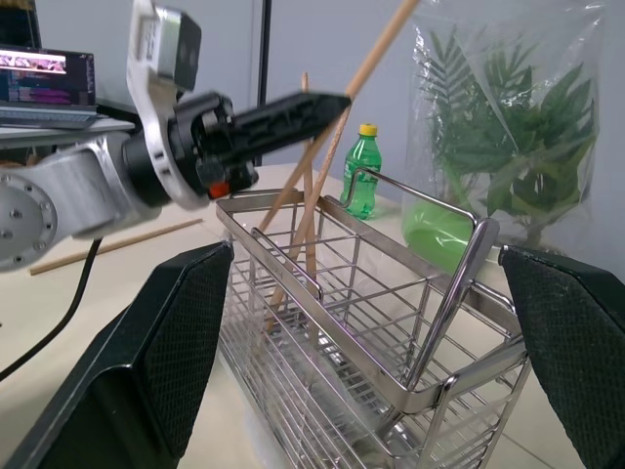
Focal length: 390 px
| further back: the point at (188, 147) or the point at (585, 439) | point at (188, 147) |
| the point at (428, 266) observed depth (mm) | 199 |
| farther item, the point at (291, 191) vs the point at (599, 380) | point at (291, 191) |
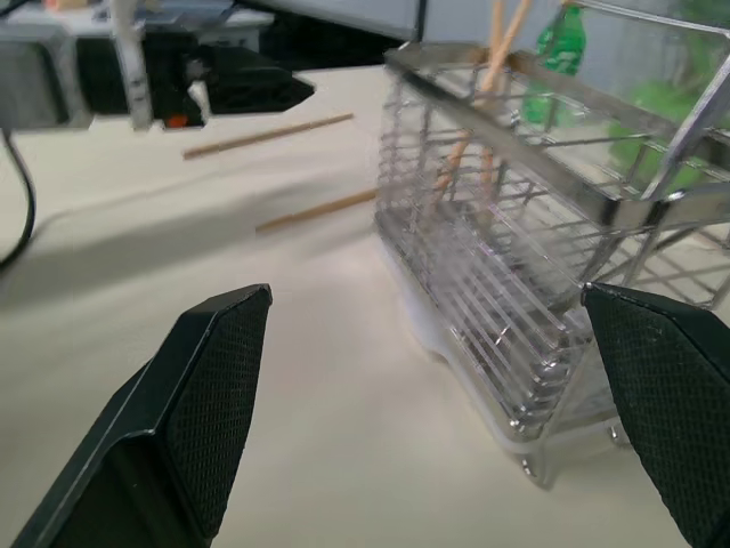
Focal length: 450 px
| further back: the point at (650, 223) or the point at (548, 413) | point at (548, 413) |
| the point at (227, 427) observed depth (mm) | 74 |
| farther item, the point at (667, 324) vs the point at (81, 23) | point at (81, 23) |
